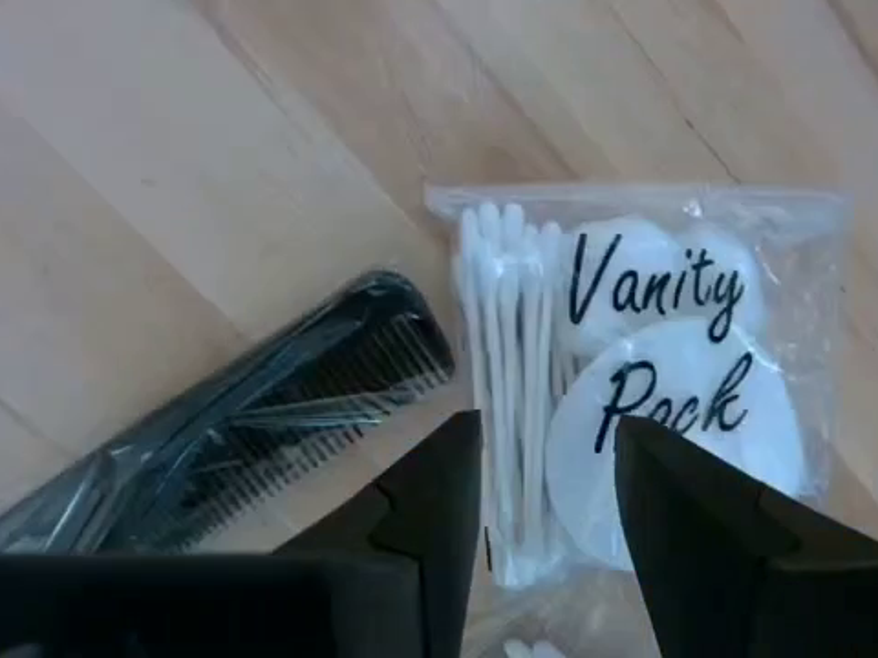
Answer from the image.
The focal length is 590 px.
In the gripper's forward direction, the gap from the tips to the wrapped black comb located at x=255, y=430 measures 1.6 centimeters.
The arm's lateral step to align the jaws with the wrapped black comb located at x=255, y=430 is 6.1 centimeters left.
